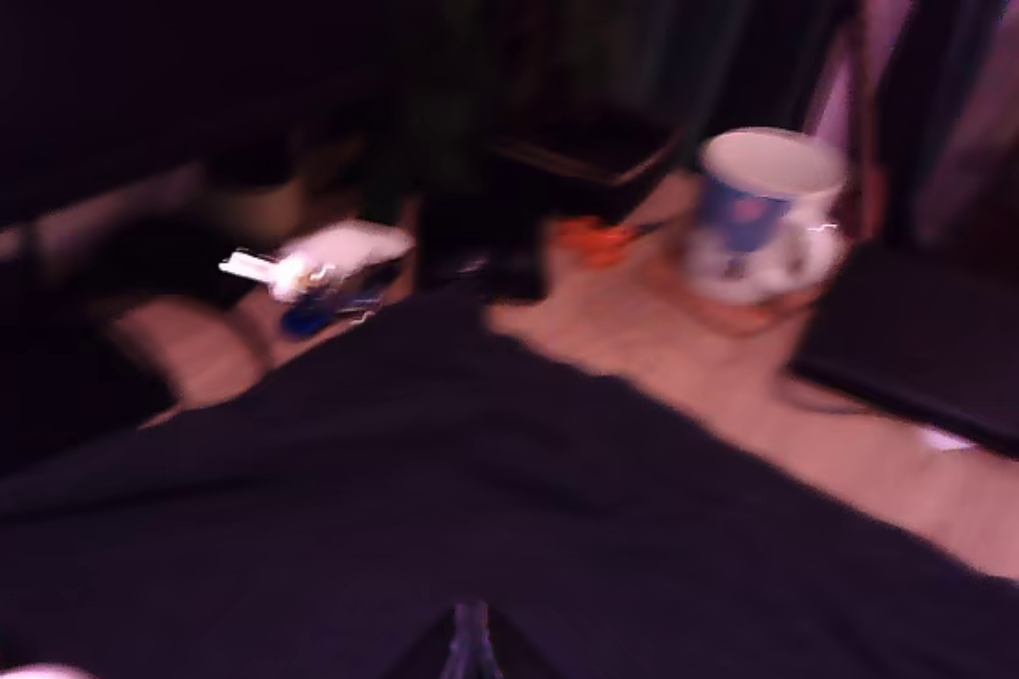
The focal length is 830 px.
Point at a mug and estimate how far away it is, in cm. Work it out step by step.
Pixel: (764, 240)
Endpoints: (762, 298), (767, 129)
Size in pixels = sqrt((767 - 762)^2 + (298 - 129)^2) = 169 px
Real size ≈ 10.7 cm
Depth = focal length * real size / size in pixels = 830 * 10.7 / 169 = 52.6 cm
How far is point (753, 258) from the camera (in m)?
0.506
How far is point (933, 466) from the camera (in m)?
0.450
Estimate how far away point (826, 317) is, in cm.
50.7
